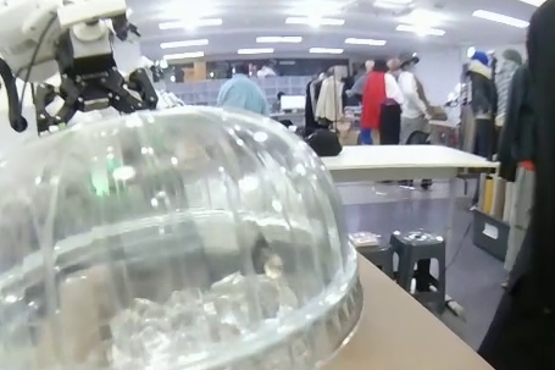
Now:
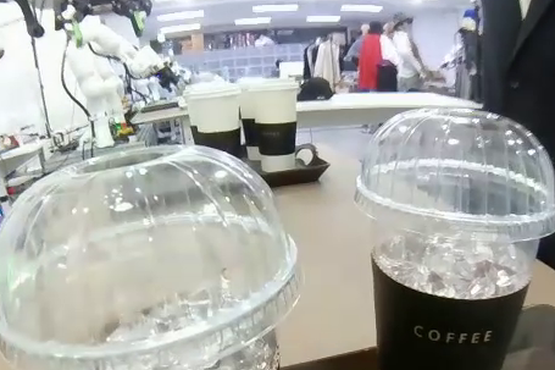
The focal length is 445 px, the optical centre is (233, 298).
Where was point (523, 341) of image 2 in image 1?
out of view
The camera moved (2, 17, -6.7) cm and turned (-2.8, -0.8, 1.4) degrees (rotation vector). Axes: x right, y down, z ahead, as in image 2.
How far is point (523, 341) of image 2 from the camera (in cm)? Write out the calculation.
In image 1: out of view, so can't triangulate
Depth by eye: about 27.3 cm
